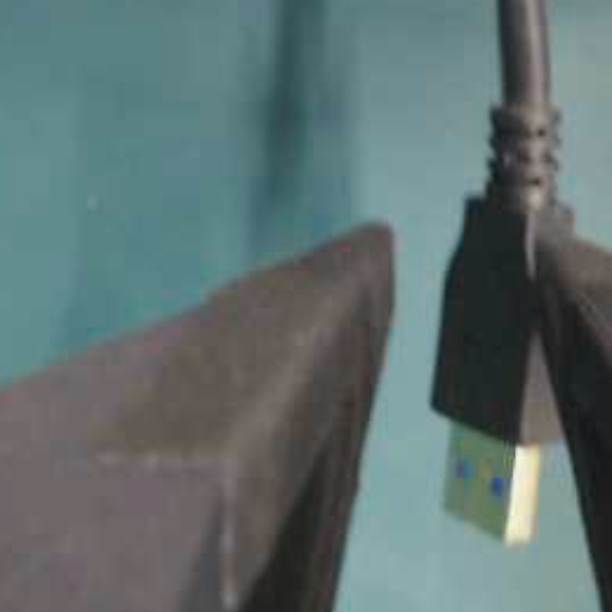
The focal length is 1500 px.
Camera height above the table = 7.7 inches
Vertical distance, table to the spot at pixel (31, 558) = 5.2 inches
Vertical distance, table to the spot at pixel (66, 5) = 0.0 inches
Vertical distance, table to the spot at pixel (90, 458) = 5.0 inches
